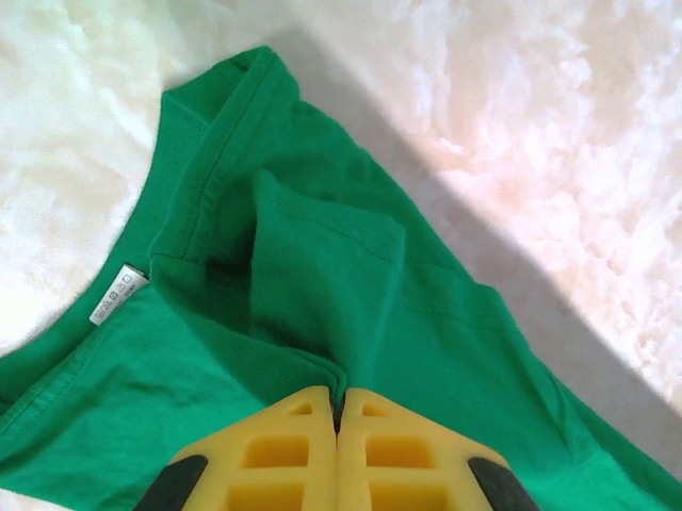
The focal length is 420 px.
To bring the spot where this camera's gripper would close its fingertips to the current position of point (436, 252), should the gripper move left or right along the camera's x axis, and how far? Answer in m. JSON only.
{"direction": "right", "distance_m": 0.053}

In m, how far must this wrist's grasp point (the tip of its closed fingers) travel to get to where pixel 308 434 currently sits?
0.02

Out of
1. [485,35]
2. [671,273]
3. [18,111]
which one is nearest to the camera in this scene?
[18,111]

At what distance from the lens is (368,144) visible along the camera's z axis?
0.673ft

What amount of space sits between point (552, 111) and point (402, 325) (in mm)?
146

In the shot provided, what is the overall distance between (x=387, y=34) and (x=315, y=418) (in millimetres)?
180

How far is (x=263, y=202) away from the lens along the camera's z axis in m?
0.16

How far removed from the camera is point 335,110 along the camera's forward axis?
196 millimetres

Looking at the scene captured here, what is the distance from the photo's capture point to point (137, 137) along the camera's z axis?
175mm

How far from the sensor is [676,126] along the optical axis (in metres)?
0.26

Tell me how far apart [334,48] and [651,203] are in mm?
230

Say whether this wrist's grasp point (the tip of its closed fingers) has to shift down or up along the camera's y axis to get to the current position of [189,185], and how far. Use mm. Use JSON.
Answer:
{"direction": "up", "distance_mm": 63}

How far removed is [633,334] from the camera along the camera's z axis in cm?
29.9

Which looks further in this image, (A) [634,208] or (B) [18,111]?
(A) [634,208]

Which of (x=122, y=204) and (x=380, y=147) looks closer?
(x=122, y=204)

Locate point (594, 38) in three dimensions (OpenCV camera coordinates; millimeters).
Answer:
(142, -120, 226)

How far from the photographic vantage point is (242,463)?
6.5 centimetres

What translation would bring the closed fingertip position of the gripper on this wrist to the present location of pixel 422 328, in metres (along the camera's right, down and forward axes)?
(0.044, 0.001, 0.117)

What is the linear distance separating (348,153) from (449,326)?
0.10m

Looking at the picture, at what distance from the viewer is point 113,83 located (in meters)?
0.17

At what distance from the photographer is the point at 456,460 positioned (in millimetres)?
63

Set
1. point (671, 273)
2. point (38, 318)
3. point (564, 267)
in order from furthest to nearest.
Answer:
point (671, 273)
point (564, 267)
point (38, 318)

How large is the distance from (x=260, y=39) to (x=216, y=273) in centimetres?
10.2

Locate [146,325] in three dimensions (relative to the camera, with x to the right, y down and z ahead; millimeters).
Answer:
(-86, 30, 191)

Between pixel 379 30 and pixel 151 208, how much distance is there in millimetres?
131

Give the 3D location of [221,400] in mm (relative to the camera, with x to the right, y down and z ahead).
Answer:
(-55, 70, 205)

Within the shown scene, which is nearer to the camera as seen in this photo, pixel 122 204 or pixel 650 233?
pixel 122 204
